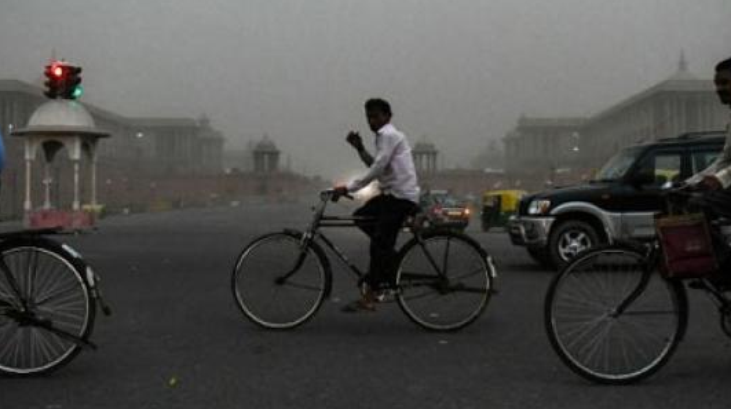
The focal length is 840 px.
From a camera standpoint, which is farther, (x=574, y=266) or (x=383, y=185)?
(x=383, y=185)

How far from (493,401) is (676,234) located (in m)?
1.43

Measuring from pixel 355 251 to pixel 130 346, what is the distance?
9.99 metres

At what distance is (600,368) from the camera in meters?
4.86

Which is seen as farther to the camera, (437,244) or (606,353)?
(437,244)

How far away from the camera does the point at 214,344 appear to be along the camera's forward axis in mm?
6173

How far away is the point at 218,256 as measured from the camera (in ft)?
49.2

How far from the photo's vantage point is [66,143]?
26719mm

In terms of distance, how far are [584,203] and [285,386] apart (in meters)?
7.92

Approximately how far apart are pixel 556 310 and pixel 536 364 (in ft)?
2.33

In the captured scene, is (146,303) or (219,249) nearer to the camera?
(146,303)

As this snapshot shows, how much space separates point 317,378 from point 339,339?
4.58ft

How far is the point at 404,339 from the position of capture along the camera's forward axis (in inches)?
253

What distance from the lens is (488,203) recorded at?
25819mm

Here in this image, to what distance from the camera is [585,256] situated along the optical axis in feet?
15.7

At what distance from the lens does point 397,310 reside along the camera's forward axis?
818 cm

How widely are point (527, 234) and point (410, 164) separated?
5.71m

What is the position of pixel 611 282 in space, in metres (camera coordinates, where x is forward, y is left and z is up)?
(4.82, -1.40, -0.44)

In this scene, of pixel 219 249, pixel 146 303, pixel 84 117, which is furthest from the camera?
pixel 84 117

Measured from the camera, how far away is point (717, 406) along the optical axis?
430 centimetres

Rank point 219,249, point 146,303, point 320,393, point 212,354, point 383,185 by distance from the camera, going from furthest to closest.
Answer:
1. point 219,249
2. point 146,303
3. point 383,185
4. point 212,354
5. point 320,393

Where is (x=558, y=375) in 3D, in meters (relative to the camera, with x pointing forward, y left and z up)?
(5.09, -1.15, -1.02)

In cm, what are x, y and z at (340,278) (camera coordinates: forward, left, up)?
(1090, 32, -96)
